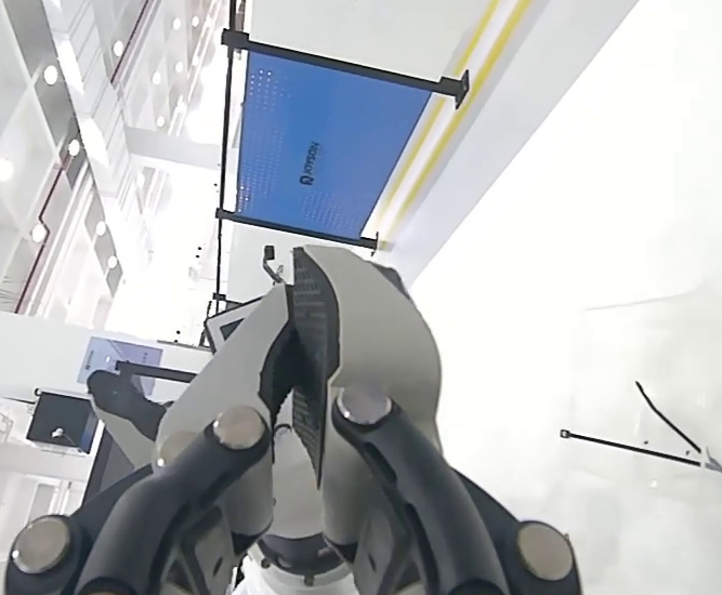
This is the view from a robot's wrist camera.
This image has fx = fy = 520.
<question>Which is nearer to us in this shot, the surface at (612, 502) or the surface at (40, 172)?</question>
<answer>surface at (612, 502)</answer>
